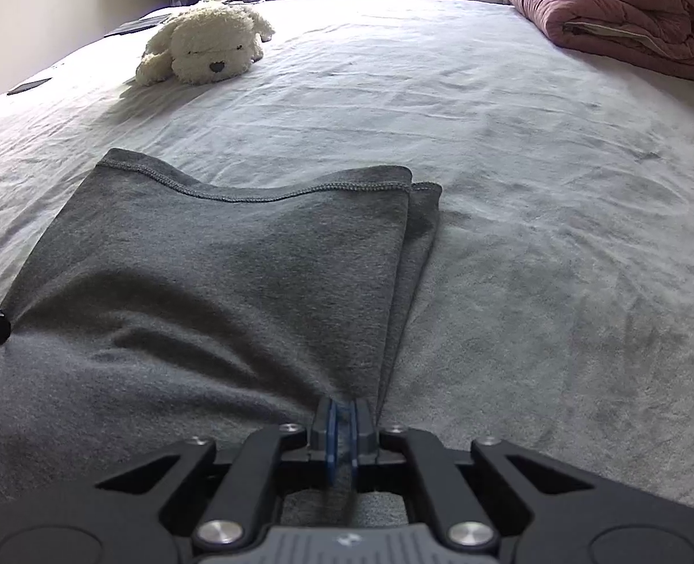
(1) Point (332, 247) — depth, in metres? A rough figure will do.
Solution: 0.24
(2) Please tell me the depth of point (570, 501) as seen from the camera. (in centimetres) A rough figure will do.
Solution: 6
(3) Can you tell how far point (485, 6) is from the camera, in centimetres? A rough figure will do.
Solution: 114
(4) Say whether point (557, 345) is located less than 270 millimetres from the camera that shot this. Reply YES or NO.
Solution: YES
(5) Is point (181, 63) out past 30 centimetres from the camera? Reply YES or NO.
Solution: YES
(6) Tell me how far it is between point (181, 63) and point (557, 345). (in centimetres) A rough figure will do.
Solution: 60
